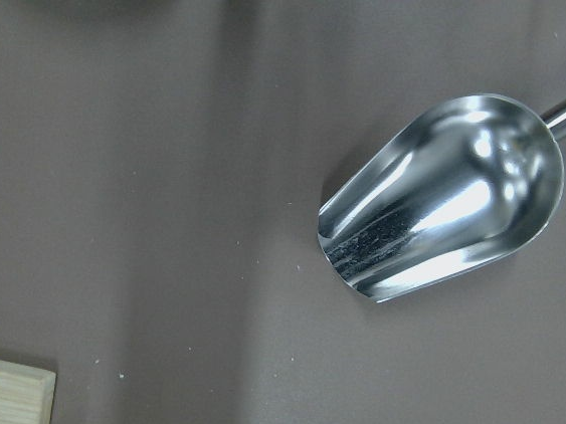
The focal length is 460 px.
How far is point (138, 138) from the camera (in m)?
0.306
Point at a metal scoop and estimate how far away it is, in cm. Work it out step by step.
Position in the image: (443, 196)
Opposite edges: (453, 100), (513, 252)
Size in pixels = √((513 − 453)² + (252 − 100)²) = 163 px
Actual size ≈ 9.5 cm
Distance = focal length × actual size / size in pixels = 460 × 9.5 / 163 = 26.8 cm
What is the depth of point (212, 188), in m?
0.307
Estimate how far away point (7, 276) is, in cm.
31.5
